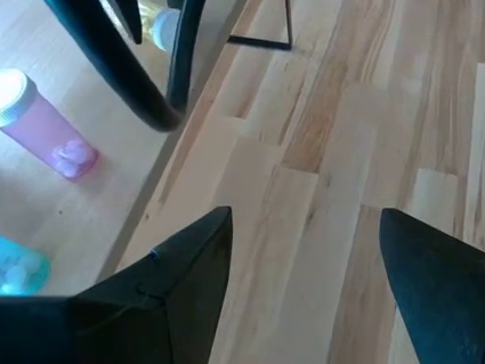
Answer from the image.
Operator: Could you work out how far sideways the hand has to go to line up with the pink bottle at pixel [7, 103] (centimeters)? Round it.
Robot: 12cm to the left
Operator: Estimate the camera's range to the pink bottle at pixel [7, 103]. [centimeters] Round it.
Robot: roughly 15cm
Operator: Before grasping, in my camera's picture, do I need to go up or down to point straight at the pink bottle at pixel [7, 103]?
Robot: up
